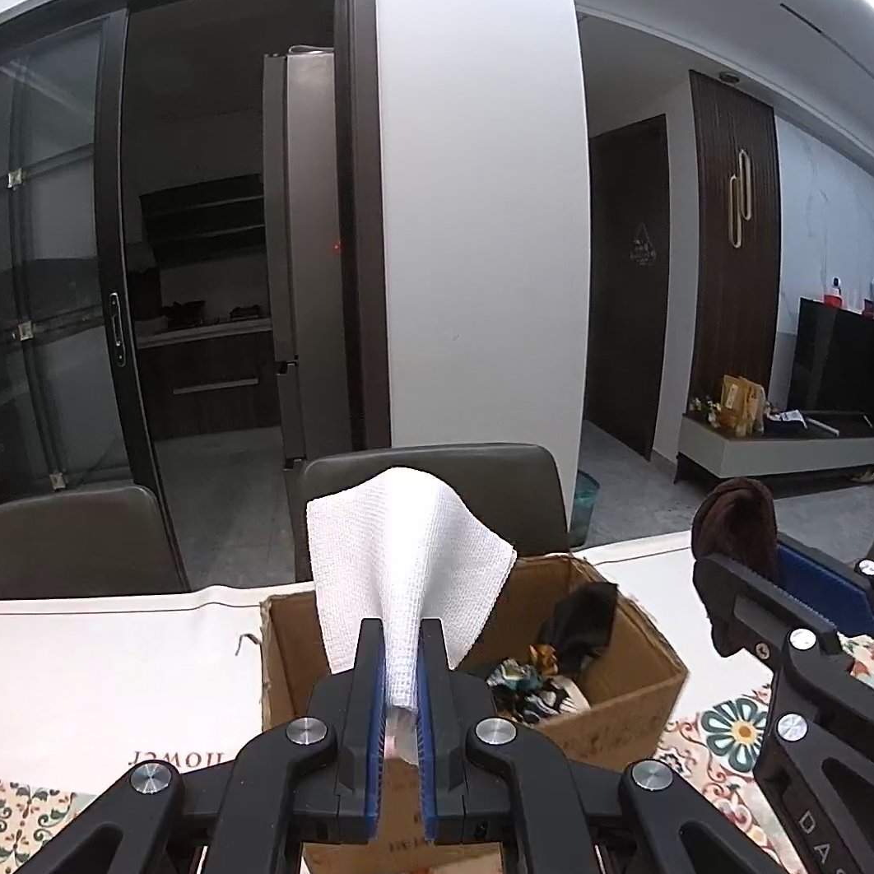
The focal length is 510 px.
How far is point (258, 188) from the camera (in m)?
2.715
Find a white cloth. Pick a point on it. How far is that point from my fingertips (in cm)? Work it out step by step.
Where the fingertips would meet: pixel (398, 637), depth: about 13.1 cm
White cloth: pixel (397, 549), depth: about 13.5 cm
Forward = object depth - fingertip depth = 13.5 - 13.1 = 0.4 cm
Right of the fingertips: about 0.0 cm
Down from the fingertips: about -2.3 cm
Distance = sqrt(forward^2 + right^2 + down^2) = sqrt(0.4^2 + 0.0^2 + (-2.3)^2) = 2.3 cm
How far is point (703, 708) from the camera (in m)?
0.381
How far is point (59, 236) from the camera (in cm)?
106.9
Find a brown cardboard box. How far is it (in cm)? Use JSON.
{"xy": [621, 683], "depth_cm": 30.7}
